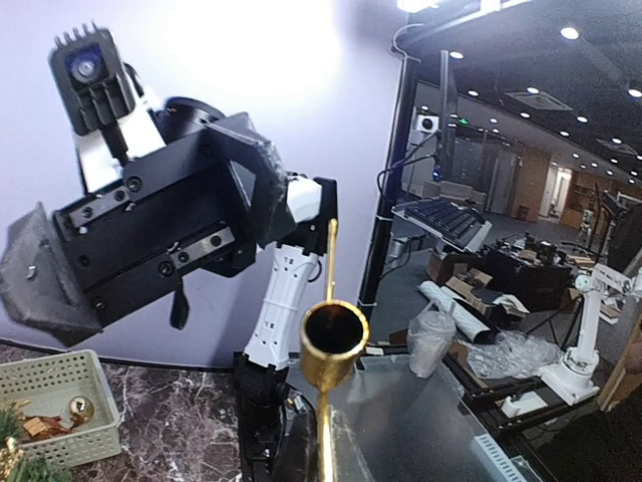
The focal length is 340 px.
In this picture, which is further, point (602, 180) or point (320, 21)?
point (602, 180)

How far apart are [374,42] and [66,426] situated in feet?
3.06

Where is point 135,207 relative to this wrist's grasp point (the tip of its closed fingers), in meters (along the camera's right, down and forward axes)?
(-0.093, -0.072, 0.067)

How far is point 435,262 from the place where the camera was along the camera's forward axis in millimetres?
3670

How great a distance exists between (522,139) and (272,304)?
503.1cm

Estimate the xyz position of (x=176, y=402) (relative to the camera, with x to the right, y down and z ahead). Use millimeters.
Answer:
(-262, 306, 578)

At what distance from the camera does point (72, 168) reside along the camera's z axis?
0.57 m

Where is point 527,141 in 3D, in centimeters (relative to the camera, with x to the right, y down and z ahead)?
(311.0, -146.7, 417.8)

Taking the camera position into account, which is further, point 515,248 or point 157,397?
point 515,248

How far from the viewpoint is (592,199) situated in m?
4.37

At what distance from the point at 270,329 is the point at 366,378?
1.154ft

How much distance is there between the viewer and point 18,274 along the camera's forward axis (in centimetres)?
8.8

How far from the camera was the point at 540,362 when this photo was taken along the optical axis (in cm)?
216.4

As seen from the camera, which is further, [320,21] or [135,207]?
[320,21]

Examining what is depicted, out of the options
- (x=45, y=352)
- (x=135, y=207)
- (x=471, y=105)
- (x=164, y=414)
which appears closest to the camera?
(x=135, y=207)

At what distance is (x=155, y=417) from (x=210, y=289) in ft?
0.96

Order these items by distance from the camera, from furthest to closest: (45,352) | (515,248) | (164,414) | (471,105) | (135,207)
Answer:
(471,105), (515,248), (45,352), (164,414), (135,207)

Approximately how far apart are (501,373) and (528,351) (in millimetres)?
520

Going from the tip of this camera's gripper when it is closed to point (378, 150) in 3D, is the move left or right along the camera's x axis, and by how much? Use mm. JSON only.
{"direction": "right", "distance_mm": 136}

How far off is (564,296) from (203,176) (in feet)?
13.90

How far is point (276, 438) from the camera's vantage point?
0.53m

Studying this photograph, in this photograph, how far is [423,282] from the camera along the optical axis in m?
3.54

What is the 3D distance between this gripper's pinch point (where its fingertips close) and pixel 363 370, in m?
0.74

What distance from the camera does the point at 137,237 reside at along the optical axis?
0.16 metres

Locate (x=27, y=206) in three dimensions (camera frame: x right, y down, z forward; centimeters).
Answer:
(-61.4, -7.8, 56.2)

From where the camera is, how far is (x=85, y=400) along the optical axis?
1.539 ft

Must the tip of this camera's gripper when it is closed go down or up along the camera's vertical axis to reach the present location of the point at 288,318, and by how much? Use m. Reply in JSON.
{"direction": "down", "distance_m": 0.061}
